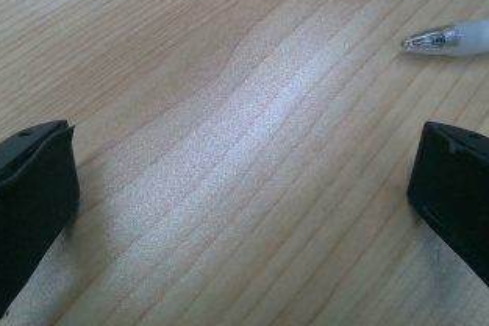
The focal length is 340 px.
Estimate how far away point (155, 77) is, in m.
0.11
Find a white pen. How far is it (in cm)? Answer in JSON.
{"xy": [483, 35], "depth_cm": 10.8}
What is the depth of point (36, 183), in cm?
6.8
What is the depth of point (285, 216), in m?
0.09
